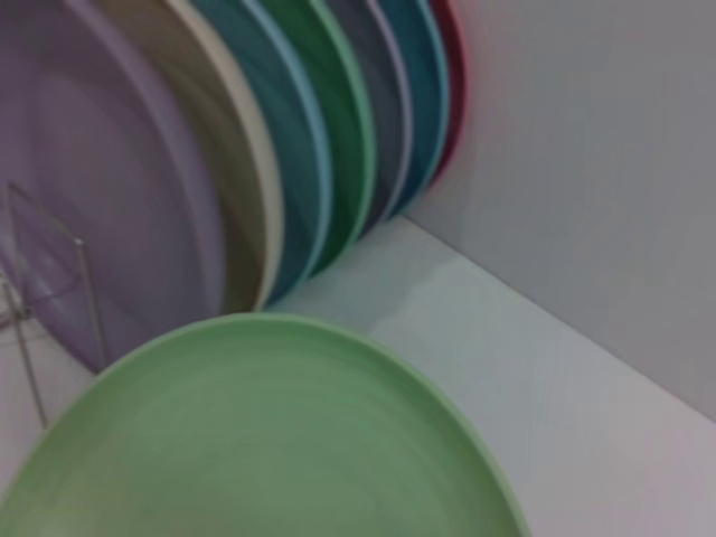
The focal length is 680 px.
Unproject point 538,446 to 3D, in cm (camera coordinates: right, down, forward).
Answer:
(9.8, 10.0, 38.4)

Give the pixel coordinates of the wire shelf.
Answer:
[90, 303]

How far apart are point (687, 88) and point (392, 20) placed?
154 millimetres

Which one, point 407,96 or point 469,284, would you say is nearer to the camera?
point 407,96

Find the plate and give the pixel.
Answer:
(269,437)

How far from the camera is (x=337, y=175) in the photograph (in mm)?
335

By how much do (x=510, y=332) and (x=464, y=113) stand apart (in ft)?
0.472

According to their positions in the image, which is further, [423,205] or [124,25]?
[423,205]

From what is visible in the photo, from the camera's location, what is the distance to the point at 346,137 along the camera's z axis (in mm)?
328

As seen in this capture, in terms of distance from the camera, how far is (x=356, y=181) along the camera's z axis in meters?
0.338

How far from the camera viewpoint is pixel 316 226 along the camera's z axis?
1.060ft

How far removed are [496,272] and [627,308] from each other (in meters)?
0.089

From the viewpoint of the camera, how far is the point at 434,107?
1.282ft

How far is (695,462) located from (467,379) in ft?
0.454

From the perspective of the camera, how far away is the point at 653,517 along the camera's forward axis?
0.366 meters

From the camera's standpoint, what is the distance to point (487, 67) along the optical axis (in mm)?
406

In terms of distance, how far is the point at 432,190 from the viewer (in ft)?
1.544

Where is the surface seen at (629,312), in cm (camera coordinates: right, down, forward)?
(16.5, 2.7, 42.7)

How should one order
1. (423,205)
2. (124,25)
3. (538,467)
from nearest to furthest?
(124,25) < (538,467) < (423,205)
